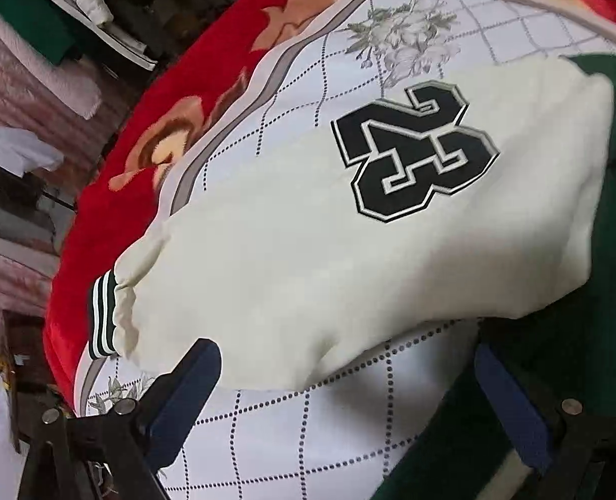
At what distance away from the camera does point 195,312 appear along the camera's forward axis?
218 millimetres

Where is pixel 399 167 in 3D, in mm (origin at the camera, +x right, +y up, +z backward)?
(60, 55, -194)

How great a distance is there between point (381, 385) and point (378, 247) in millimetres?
83

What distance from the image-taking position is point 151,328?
22.8 centimetres

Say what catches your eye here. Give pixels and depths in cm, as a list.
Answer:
- red flowered blanket (92, 221): 33.9 cm
- dotted grid (294, 437): 17.0 cm
- green-and-white striped cuff (103, 319): 23.3 cm

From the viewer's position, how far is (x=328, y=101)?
0.781ft

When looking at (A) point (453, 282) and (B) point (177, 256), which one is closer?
(A) point (453, 282)

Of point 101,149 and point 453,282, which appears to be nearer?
point 453,282

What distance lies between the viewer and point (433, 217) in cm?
17.4

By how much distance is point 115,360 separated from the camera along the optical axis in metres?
0.261

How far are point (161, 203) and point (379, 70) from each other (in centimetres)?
24.1

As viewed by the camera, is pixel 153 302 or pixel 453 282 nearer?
pixel 453 282

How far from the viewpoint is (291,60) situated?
277 mm

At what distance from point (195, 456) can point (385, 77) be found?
0.349 m

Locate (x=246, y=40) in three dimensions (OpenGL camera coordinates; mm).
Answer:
(-88, 272, -330)

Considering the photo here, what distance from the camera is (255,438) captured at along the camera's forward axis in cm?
18.0

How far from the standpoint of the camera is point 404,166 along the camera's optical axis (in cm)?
19.2
